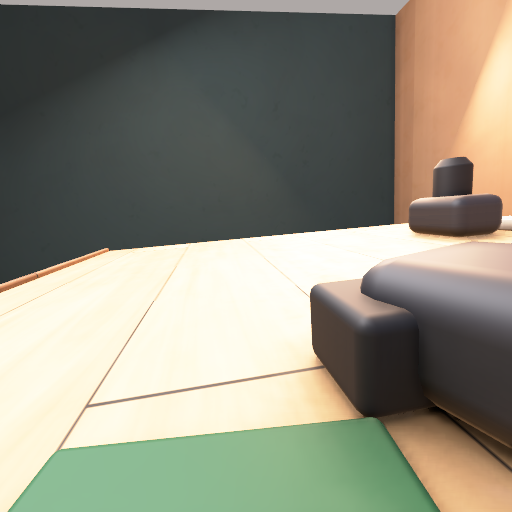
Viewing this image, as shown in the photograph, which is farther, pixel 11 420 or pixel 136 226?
pixel 136 226

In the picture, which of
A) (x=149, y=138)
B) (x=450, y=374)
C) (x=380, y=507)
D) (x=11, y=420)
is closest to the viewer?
(x=380, y=507)

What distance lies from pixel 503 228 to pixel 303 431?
0.67 metres

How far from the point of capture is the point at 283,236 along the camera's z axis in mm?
752

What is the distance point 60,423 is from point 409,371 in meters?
0.14

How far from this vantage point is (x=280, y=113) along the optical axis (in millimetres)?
1478

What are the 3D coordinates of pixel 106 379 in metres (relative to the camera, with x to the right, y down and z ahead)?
(-0.076, 0.063, 0.141)

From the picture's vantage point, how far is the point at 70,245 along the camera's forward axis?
1.41 metres

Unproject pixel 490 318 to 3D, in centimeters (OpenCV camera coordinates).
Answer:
(6.6, 1.7, 7.8)

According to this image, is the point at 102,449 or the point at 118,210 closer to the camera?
the point at 102,449

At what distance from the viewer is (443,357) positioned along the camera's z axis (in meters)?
0.09

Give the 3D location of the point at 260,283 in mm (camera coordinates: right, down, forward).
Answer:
(5, 30, 299)

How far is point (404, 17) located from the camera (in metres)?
1.43

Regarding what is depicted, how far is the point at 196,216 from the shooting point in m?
1.49

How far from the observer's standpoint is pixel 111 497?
73mm

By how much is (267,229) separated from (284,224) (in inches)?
4.01

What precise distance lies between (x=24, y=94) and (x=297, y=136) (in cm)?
132.0

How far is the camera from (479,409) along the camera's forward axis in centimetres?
8.2

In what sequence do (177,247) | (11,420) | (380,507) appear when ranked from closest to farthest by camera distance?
(380,507) → (11,420) → (177,247)

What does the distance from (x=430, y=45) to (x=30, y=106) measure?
188.8 cm

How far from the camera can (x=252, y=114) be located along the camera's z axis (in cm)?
145.7

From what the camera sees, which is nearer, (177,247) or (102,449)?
(102,449)

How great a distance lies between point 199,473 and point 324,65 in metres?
1.80
